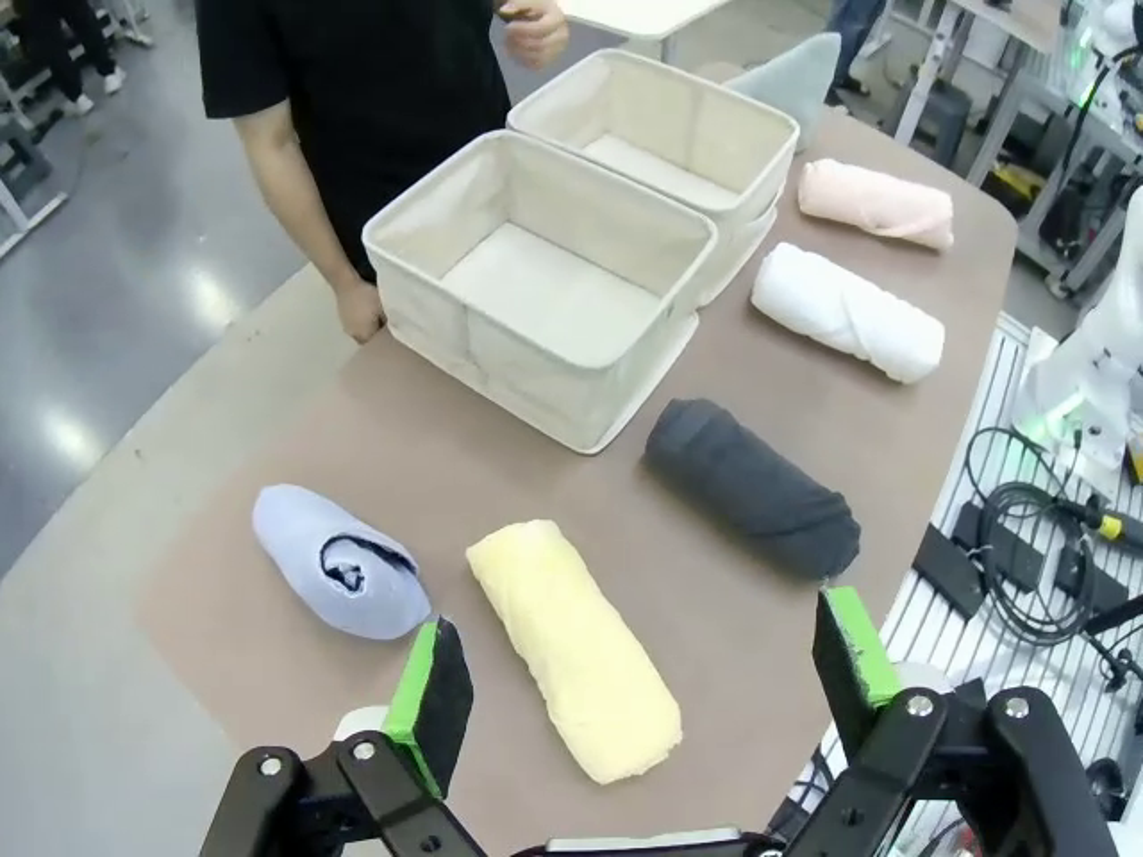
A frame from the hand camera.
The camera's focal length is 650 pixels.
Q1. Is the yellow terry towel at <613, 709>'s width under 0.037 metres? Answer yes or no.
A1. no

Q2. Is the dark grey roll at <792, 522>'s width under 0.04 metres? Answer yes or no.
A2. no

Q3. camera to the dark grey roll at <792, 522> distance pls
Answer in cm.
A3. 51.7 centimetres

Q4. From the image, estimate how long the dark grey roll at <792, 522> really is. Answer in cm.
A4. 21.0 centimetres

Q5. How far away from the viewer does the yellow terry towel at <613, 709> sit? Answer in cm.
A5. 44.1 centimetres

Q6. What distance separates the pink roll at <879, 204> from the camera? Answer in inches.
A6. 28.5 inches

